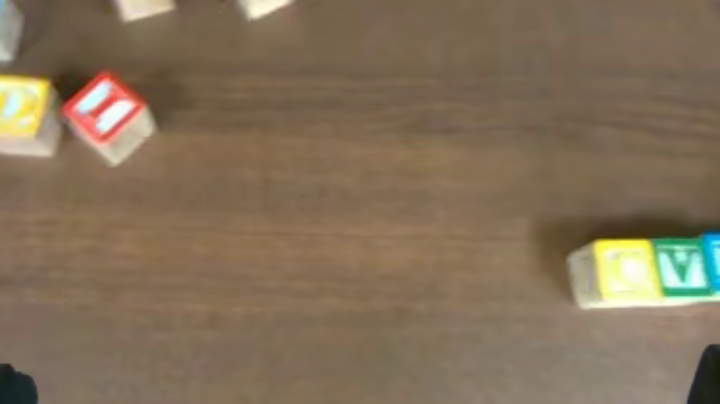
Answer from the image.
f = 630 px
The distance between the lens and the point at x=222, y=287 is 0.32 meters.
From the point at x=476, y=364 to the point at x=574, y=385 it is 0.05 meters.
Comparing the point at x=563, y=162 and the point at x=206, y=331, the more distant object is the point at x=563, y=162.
